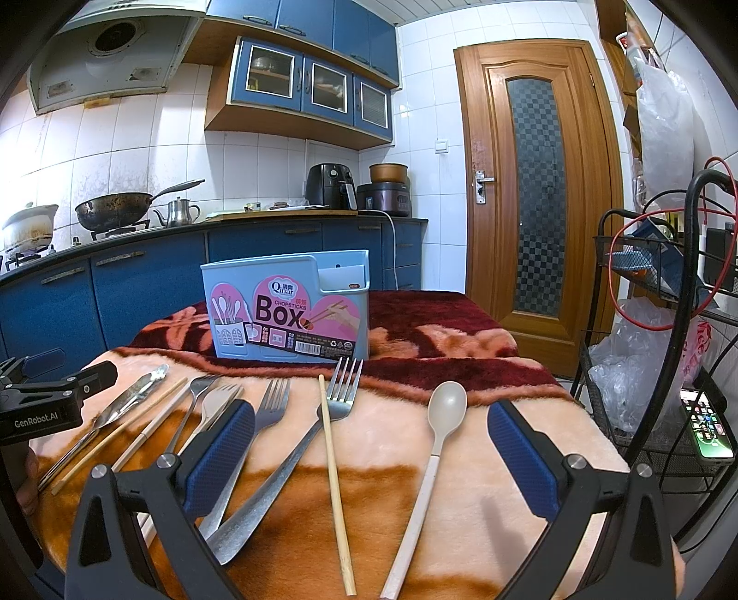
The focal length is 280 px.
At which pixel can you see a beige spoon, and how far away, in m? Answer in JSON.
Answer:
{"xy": [438, 434], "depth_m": 0.164}

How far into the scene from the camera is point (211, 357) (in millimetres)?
296

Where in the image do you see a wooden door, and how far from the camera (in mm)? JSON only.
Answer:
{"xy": [531, 185], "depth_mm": 1106}

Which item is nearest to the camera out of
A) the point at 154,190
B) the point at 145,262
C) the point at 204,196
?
the point at 145,262

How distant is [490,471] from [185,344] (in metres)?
0.402

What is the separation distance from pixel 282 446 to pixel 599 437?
231 mm

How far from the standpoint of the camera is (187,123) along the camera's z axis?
2.905 feet

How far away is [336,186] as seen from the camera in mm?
1285

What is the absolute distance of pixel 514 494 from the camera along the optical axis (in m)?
0.120

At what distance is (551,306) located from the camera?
1220 millimetres

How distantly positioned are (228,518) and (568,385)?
157.4 centimetres

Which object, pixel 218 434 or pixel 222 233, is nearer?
pixel 218 434

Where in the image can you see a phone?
(708, 429)

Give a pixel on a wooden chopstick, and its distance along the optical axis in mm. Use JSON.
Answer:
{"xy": [332, 468], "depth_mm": 145}

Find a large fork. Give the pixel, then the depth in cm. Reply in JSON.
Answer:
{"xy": [318, 429], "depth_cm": 18.5}

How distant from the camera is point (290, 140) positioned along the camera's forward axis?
134.1 cm

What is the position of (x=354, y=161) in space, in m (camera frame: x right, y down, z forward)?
(-0.103, -1.099, 1.743)

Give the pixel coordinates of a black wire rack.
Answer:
(689, 254)

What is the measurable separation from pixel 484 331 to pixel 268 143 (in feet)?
4.921

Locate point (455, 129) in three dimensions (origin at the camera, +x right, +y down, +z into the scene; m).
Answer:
(0.484, -1.083, 1.292)

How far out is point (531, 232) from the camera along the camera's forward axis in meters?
1.181

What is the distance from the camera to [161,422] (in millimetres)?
173

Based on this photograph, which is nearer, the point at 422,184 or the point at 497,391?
the point at 497,391
